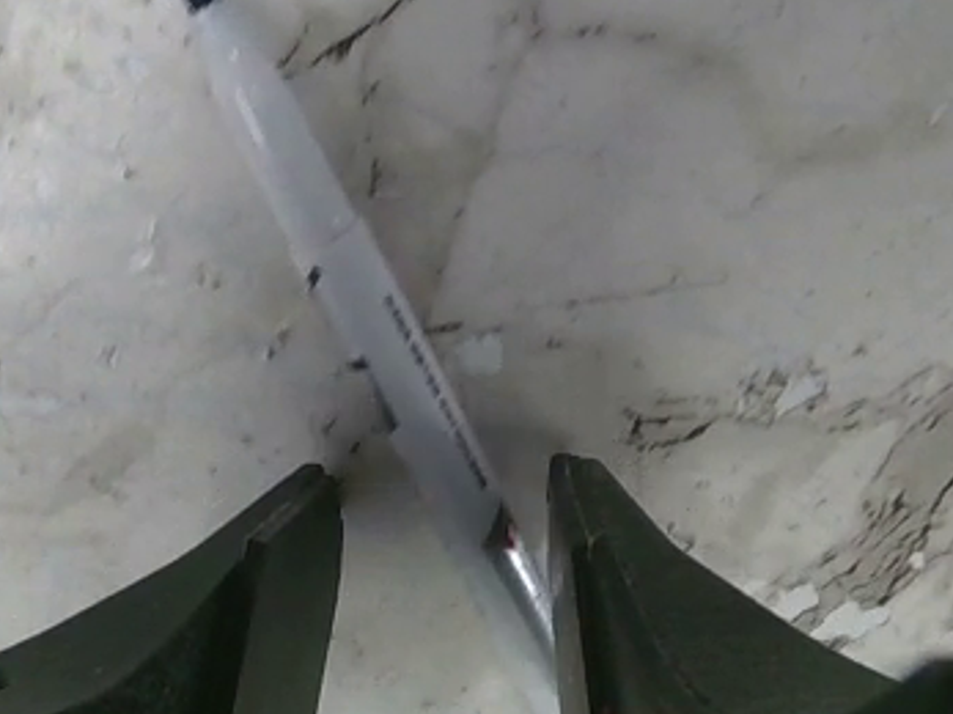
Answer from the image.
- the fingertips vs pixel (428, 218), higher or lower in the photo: lower
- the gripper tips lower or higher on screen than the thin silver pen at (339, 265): lower
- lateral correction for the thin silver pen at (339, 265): left
